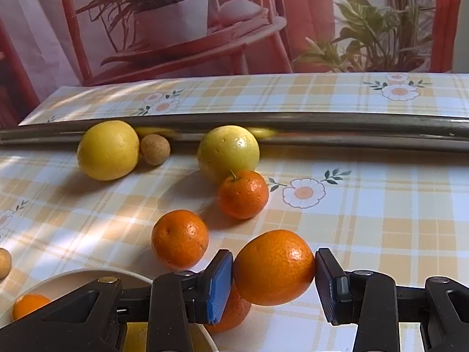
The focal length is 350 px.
Input: Before the grasp: does the mandarin at [275, 267] fit within a 1.4 centimetres grip aperture?
Output: no
Input: Let me know the depth of the long metal pole. Roughly is fine. Write numbers in words.
Output: twenty-five centimetres
Input: Is it the crowded cream plate or the mandarin at [275, 267] that's closer to the camera?
Output: the mandarin
